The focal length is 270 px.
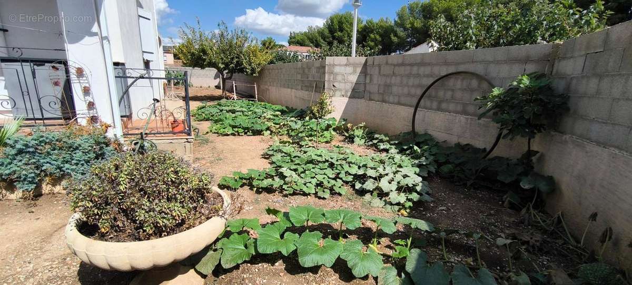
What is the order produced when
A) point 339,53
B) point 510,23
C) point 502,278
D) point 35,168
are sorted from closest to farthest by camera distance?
point 502,278 < point 35,168 < point 510,23 < point 339,53

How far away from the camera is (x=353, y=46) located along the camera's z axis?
26.8ft

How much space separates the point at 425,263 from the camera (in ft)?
6.08

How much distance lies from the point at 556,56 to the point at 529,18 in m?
2.48

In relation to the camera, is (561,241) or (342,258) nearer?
(342,258)

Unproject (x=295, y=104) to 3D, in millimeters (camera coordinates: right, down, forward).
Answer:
(-677, -1275, 9133)

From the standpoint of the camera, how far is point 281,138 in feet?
19.7

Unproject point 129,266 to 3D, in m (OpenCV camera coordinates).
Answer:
(-0.99, 0.66, 1.45)

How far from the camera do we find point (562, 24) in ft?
15.0

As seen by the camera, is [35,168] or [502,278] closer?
[502,278]

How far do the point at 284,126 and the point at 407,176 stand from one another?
375 cm

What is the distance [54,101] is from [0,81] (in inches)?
50.5

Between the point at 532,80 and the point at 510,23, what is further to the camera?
the point at 510,23

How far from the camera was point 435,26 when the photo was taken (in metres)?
6.30

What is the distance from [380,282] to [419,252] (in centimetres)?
35

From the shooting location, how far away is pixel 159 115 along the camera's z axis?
614cm

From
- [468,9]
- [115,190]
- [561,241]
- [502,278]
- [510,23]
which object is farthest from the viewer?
[468,9]

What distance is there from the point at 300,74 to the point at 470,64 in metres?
5.38

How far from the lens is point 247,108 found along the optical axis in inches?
345

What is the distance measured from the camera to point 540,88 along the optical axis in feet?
9.64

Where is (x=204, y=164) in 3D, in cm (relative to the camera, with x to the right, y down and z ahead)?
(-170, 34, 416)

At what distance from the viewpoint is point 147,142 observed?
3580 mm

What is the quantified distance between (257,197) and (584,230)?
10.1 feet
